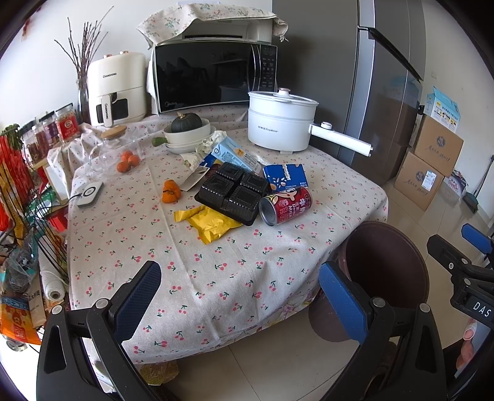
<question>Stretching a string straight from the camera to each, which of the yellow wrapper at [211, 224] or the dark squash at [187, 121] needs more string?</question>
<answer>The dark squash</answer>
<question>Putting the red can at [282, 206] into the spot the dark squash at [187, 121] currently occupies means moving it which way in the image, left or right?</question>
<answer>Left</answer>
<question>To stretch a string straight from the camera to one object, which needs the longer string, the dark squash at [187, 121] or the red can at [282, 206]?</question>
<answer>The dark squash</answer>
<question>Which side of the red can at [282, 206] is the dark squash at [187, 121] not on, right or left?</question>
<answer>Right</answer>
